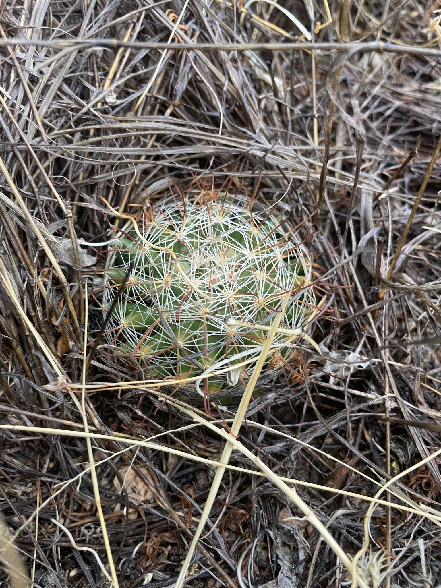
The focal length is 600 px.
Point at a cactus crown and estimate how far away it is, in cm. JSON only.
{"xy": [206, 286], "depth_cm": 19.0}
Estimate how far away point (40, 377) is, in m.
0.20
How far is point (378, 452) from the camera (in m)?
0.21
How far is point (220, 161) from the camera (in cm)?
23.3
